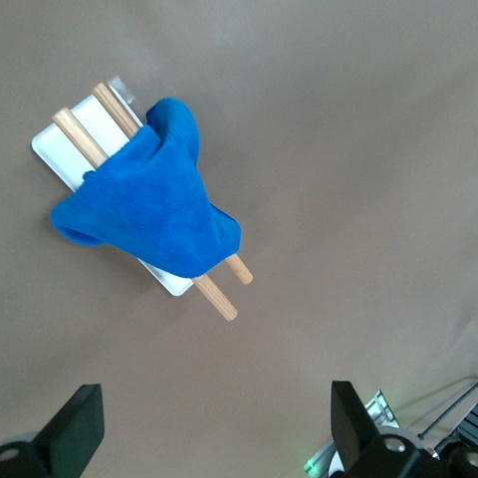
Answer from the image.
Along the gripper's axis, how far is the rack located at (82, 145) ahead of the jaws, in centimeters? 14.1 centimeters
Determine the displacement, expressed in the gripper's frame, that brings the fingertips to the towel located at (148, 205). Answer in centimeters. 6.6 centimeters left / 7.9 centimeters up / 15.6 centimeters forward
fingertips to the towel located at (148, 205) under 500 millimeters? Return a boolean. True
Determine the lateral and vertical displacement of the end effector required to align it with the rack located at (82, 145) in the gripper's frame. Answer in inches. 4.5 inches left / 4.9 inches up
